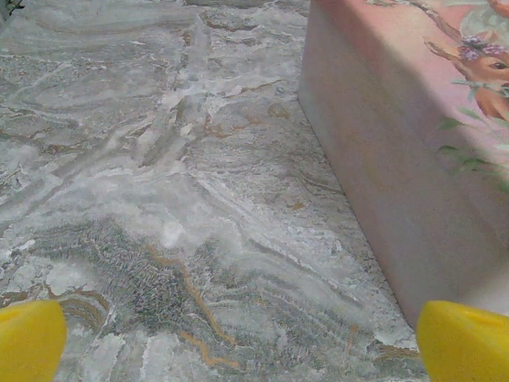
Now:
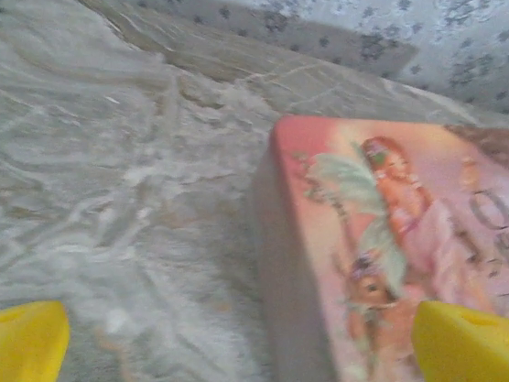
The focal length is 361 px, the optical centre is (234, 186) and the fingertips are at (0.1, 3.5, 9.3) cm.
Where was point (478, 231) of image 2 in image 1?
out of view
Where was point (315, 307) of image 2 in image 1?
[420, 95]
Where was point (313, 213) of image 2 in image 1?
[386, 15]
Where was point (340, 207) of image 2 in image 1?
[420, 5]
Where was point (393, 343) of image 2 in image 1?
out of view
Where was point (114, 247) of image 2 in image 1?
[159, 165]
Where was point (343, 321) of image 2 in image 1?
[470, 100]
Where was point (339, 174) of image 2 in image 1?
out of view
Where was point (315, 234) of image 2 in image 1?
[396, 30]
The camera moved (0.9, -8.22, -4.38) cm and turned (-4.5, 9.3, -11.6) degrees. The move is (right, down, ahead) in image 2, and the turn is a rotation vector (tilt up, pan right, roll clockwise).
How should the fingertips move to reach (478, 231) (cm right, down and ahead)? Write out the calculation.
Same point in image 1: out of view, so can't triangulate
Estimated depth ≈ 21.1 cm
Right of the camera ≈ 14.5 cm
Down from the camera ≈ 2.7 cm
Offset = (right, down, depth) - fingertips = (14.5, 2.7, 21.1) - (0.1, 3.5, 9.3) = (14.4, -0.8, 11.8) cm
Is that point where the fingertips would close? no
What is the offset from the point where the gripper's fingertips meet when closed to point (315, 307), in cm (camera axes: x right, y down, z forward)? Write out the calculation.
Same point in image 1: (420, 95)
Lens distortion: small
Corrected for the turn = (420, 95) rotated by (4.5, -9.3, 11.6) degrees = (370, 104)
Disparity in y = 104 - 307 = -203 px
Pixels from centre = 104 - 186 = -82 px
Depth = (focal length × move down - pixels from centre × move ahead) / disparity = (361 × (-8.22) - (-82) × (-4.38)) / (-203) = (-2967.42 - 359.16) / (-203) = -3326.58 / (-203) = 16.4 cm
Right of the camera = (x - centre x) × depth / focal length = (315 - 234) × 16.4 / 361 = 3.7 cm
Down from the camera = (y - centre y) × depth / focal length = (307 - 186) × 16.4 / 361 = 5.5 cm
Offset = (right, down, depth) - fingertips = (3.7, 5.5, 16.4) - (0.1, 3.5, 9.3) = (3.6, 2.0, 7.1) cm
Is that point where the fingertips would close? no
